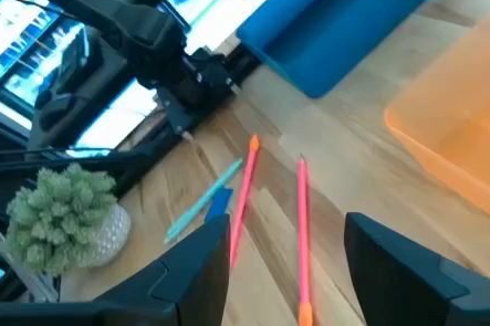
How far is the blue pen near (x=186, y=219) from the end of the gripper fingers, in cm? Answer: It's 36.8 centimeters.
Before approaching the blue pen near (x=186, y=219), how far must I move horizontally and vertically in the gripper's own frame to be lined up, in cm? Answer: The sideways and vertical offset from the gripper's axis to the blue pen near (x=186, y=219) is 10.4 centimeters to the left and 16.9 centimeters down.
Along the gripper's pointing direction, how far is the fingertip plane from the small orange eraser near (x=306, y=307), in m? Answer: Approximately 0.136 meters.
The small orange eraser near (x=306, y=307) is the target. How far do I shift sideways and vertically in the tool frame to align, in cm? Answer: It's 2.8 centimeters to the right and 15.4 centimeters down.
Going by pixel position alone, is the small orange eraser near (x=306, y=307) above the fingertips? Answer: No.
